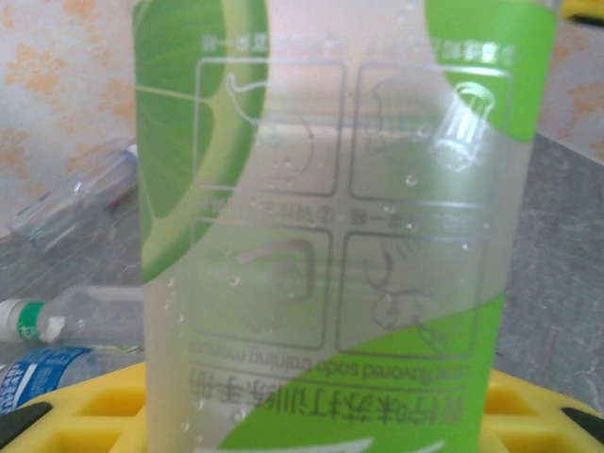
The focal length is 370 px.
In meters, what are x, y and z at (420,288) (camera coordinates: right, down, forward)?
(0.016, 0.008, 0.047)

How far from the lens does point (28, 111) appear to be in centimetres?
41.6

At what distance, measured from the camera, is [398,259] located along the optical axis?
47 millimetres

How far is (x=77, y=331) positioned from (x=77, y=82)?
0.287 metres

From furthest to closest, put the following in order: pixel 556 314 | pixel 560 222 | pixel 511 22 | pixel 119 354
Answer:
pixel 560 222 > pixel 556 314 > pixel 119 354 > pixel 511 22

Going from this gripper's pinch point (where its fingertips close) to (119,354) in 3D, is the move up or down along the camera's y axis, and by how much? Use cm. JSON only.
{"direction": "down", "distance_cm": 7.6}

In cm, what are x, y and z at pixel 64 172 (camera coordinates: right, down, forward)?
(-30.5, -7.2, 48.2)

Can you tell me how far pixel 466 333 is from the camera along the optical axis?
49 mm

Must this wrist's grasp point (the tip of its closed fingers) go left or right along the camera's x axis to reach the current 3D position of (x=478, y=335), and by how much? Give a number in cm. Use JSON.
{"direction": "right", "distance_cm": 2.3}

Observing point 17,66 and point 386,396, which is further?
point 17,66

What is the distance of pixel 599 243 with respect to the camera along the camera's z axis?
43.7 centimetres

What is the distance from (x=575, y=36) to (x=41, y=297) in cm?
78.9

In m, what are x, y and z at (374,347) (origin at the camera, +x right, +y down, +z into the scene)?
(0.010, 0.015, 0.048)

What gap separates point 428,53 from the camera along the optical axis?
4.5 centimetres

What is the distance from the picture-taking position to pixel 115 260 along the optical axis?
434 mm

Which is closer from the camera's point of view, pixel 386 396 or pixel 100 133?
pixel 386 396

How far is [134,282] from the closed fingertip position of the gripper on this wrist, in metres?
0.370

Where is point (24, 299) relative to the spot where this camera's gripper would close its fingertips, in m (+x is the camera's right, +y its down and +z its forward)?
(-0.266, 0.035, 0.262)

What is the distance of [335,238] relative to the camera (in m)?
0.047

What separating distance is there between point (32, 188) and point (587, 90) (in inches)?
31.54

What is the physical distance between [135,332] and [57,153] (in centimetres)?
27.8

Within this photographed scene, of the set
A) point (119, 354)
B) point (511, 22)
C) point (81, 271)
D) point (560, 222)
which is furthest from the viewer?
point (560, 222)

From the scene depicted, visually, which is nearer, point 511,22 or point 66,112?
point 511,22

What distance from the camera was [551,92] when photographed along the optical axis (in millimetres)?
603

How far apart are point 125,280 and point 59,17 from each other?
28.6 centimetres

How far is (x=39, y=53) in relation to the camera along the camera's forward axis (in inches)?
15.36
